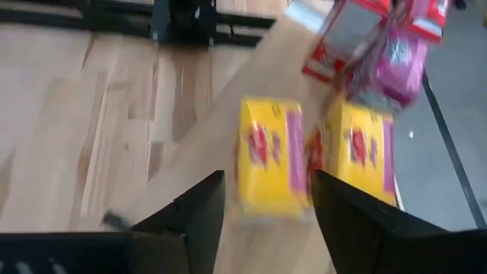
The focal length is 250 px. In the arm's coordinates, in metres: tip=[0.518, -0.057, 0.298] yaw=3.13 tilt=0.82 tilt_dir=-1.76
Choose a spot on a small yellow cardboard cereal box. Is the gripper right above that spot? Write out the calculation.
Small yellow cardboard cereal box: at (268, 155)
Where the gripper would land: (262, 189)
Offset right in the image ≈ 0.003 m
Offset up in the image ≈ 0.018 m
Image right, in the arm's axes = (cos(yaw), sin(yaw)) = (cos(3.13), sin(3.13)) = (-1.000, 0.012)
Image up, in the arm's axes = (-sin(yaw), cos(yaw)) = (-0.012, -1.000)
Move = offset right × image right + offset up × image up = 0.003 × (-1.000, 0.012) + 0.018 × (-0.012, -1.000) = (-0.003, -0.018) m
Target = tip + move = (0.518, -0.057) + (-0.003, -0.018) = (0.515, -0.075) m
Distance to move = √((-0.003)² + (-0.018)²) = 0.018 m
Lined up (within 0.02 m)? 0.018 < 0.02, so yes
